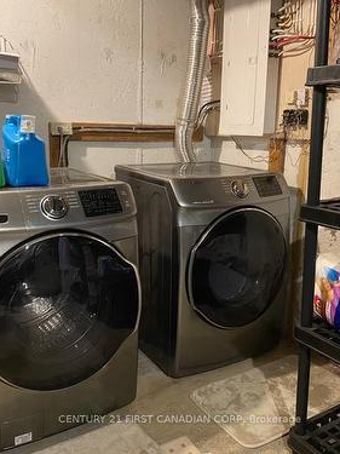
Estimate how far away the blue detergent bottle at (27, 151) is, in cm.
159.7
